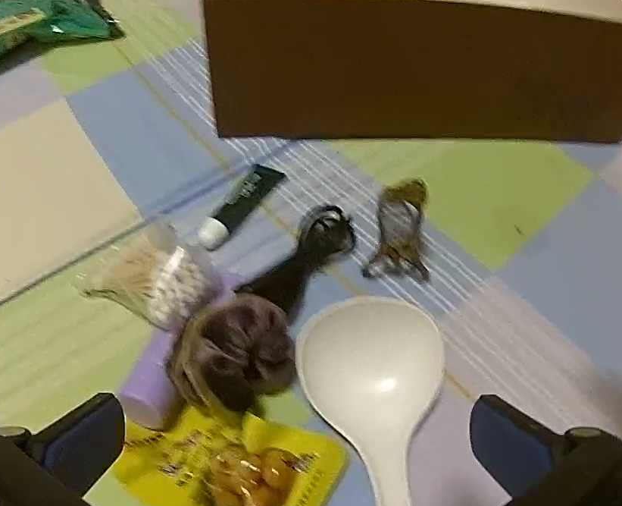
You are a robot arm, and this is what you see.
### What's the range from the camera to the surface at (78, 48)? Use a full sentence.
The surface at (78, 48) lies at roughly 0.479 meters from the camera.

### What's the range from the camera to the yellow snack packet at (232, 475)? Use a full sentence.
The yellow snack packet at (232, 475) lies at roughly 0.233 meters from the camera.

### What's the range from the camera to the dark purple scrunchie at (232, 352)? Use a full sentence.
The dark purple scrunchie at (232, 352) lies at roughly 0.245 meters from the camera.

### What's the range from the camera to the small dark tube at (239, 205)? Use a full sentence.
The small dark tube at (239, 205) lies at roughly 0.358 meters from the camera.

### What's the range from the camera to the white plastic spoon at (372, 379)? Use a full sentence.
The white plastic spoon at (372, 379) lies at roughly 0.272 meters from the camera.

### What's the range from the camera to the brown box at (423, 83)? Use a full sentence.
The brown box at (423, 83) lies at roughly 0.363 meters from the camera.

